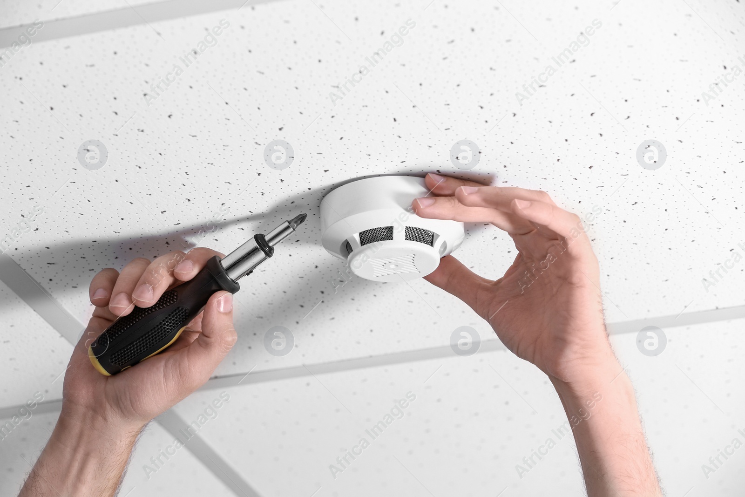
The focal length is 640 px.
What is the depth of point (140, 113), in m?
0.396
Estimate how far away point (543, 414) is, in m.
0.709
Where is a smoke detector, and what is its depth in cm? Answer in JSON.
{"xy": [385, 229], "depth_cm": 44.8}
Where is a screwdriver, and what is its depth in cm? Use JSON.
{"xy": [180, 305], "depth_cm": 48.7}
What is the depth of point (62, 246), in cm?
51.1
